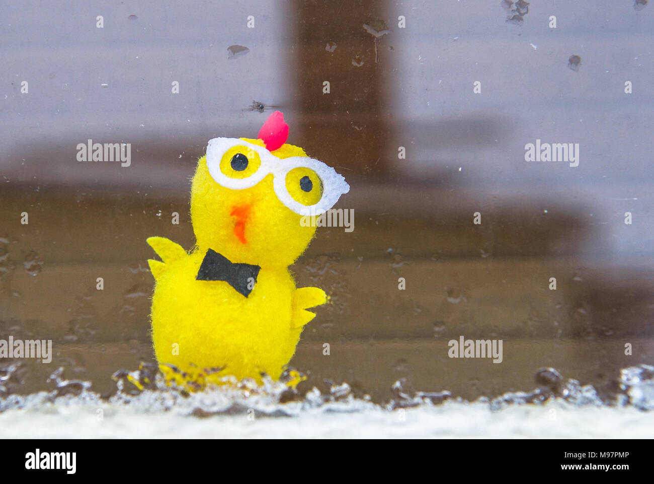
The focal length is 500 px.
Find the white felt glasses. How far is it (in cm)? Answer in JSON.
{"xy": [287, 173], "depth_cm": 13.0}
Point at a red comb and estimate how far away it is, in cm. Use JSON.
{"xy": [274, 131], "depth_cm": 13.0}
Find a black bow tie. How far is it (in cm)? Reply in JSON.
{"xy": [228, 272], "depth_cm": 13.2}
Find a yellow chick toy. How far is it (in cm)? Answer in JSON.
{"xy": [241, 257], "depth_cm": 13.3}
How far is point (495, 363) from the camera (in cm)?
16.8
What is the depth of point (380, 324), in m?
0.168
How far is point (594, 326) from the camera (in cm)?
17.0
